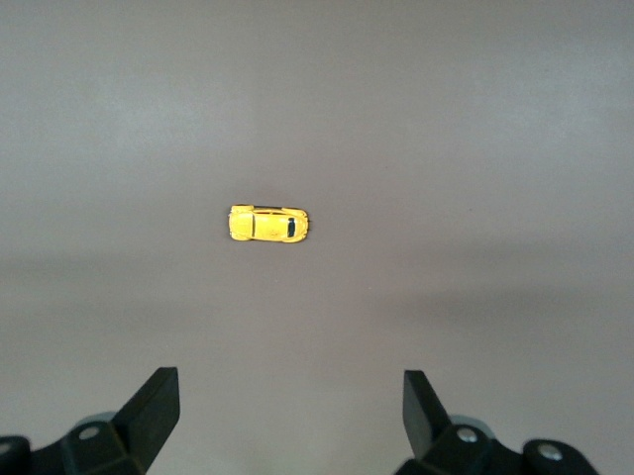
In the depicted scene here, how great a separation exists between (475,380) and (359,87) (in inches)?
17.94

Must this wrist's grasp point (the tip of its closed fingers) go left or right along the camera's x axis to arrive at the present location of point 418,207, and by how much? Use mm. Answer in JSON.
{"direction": "right", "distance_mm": 146}

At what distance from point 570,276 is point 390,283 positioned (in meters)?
0.25

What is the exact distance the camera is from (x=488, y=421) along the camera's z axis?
0.59 meters

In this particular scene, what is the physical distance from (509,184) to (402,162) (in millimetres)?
149

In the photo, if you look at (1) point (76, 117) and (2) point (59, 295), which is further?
(2) point (59, 295)

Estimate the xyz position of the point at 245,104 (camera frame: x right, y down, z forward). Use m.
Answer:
(-0.098, -0.177, 0.503)

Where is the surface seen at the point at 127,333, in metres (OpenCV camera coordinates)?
(-0.288, 0.143, 0.571)

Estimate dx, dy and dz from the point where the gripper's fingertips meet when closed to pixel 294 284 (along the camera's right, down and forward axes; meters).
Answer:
(-0.025, 0.005, 0.387)

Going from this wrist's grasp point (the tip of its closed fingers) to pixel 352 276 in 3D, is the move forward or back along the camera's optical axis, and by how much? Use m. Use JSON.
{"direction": "forward", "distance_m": 0.382}

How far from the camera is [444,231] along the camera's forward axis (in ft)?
1.74

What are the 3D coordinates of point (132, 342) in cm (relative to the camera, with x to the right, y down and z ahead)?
(-28.2, 15.7, 57.4)

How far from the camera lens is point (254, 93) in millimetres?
500

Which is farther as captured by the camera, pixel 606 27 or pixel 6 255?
pixel 6 255

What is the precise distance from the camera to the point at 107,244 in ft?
1.78

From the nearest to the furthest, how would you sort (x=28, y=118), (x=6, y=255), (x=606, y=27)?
(x=606, y=27)
(x=28, y=118)
(x=6, y=255)

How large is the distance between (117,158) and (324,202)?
0.29m

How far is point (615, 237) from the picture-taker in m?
0.53

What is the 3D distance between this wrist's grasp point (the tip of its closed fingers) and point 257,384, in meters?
0.46

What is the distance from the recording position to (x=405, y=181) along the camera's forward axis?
518 millimetres

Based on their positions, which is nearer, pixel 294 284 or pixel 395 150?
pixel 395 150

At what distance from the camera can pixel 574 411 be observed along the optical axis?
580mm

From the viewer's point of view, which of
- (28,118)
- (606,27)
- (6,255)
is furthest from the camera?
(6,255)

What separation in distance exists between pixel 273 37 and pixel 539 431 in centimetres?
69.3

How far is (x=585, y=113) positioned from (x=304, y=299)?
45.1 cm

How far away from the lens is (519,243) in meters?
0.53

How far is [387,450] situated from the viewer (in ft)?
1.97
